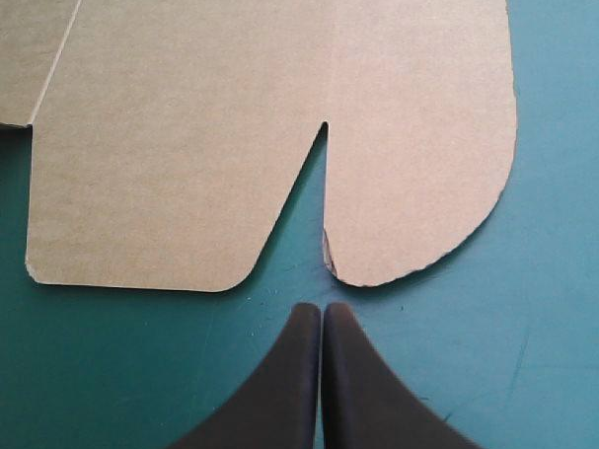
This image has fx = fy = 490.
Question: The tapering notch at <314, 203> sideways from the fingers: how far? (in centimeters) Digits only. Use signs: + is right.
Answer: -0.2

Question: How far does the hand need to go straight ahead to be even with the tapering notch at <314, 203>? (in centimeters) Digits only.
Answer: 12.9

